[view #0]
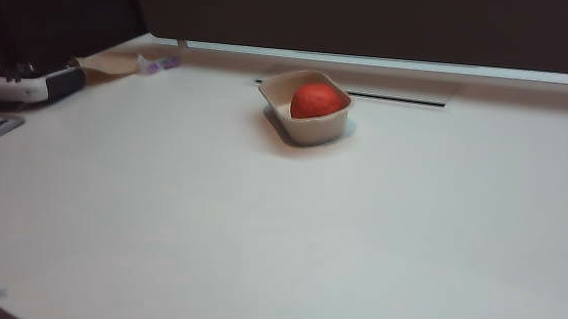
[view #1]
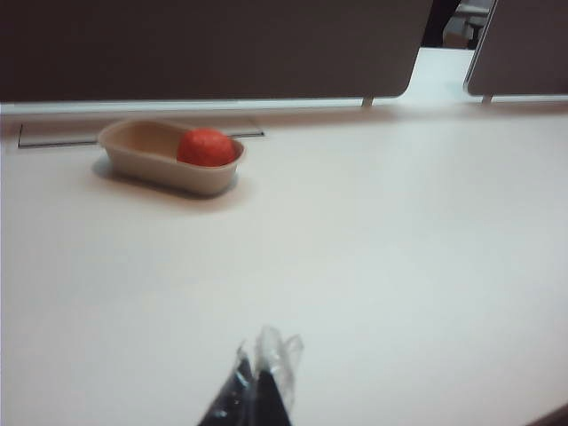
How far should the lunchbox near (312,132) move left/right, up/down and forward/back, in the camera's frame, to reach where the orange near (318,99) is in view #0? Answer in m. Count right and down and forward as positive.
[0.008, -0.045, 0.003]

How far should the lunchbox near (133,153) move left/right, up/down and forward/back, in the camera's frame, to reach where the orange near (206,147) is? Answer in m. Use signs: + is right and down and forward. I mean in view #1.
[0.087, -0.008, 0.004]

